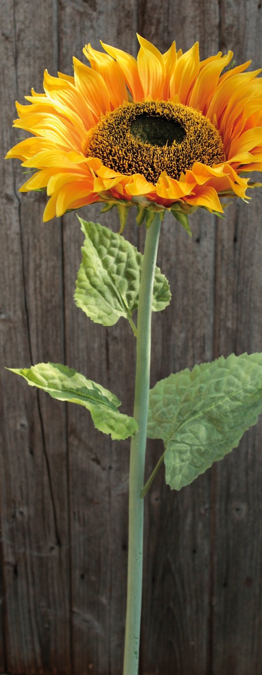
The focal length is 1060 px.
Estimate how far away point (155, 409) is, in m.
1.154
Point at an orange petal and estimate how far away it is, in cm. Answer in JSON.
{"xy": [108, 74], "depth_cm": 104.3}
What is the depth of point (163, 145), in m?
0.969
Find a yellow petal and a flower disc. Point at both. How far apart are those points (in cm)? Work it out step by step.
Yellow petal: at (51, 129), depth ~ 97.5 cm
Flower disc: at (155, 140), depth ~ 97.3 cm
Offset in the image plane ~ 9.6 cm
Depth offset = 97.5 - 97.3 = 0.2 cm
Distance = sqrt(offset in the image plane**2 + depth offset**2) = sqrt(9.6**2 + 0.2**2) = 9.6 cm
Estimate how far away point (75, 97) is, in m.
1.025
